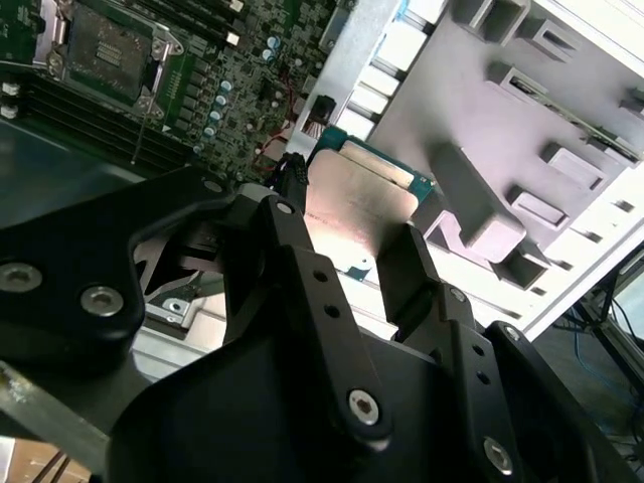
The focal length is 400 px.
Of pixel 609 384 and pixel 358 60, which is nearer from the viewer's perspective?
pixel 358 60

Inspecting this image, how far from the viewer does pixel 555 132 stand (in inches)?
13.47

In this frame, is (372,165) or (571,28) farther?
(571,28)

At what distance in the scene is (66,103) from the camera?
0.327 m

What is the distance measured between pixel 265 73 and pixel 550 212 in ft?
0.943

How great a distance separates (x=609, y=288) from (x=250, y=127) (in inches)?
48.14

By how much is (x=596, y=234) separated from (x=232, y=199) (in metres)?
0.423

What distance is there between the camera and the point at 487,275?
433mm

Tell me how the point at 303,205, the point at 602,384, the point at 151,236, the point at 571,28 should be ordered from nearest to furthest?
1. the point at 151,236
2. the point at 303,205
3. the point at 571,28
4. the point at 602,384

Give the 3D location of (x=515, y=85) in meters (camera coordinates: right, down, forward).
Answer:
(0.151, -0.119, 0.307)

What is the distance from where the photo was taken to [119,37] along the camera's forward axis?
301mm

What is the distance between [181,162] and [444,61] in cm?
23.6

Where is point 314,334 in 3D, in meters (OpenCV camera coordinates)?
(-0.001, 0.018, 0.073)

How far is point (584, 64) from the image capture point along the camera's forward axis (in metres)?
0.313

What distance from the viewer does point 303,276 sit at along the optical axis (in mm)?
86

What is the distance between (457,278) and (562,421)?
35.9 cm

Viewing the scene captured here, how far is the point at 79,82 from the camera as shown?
319 mm

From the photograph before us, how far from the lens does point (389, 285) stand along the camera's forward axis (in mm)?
149

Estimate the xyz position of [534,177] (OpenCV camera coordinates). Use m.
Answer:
(0.197, -0.056, 0.364)

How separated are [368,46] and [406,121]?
187 mm

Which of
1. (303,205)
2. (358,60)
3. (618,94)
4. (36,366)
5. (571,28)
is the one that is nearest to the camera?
(36,366)

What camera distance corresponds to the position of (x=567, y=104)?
329 mm

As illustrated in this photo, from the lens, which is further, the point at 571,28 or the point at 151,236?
the point at 571,28
